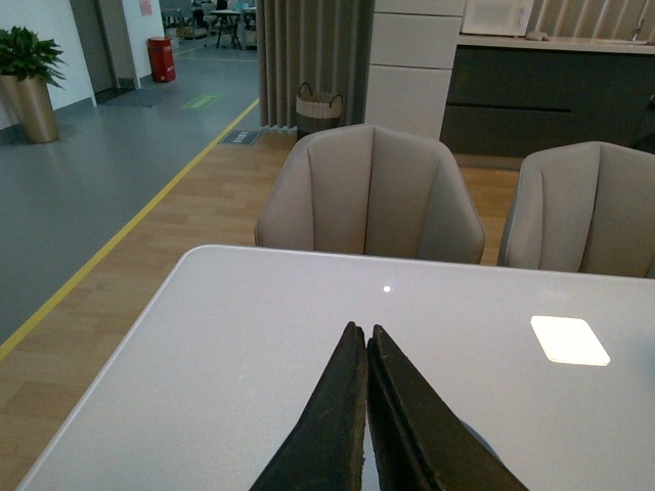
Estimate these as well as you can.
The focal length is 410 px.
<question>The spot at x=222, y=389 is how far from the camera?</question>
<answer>Roughly 513 mm.</answer>
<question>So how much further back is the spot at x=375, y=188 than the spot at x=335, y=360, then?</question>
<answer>Roughly 772 mm.</answer>
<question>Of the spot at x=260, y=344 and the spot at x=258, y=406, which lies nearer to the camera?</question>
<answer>The spot at x=258, y=406.</answer>
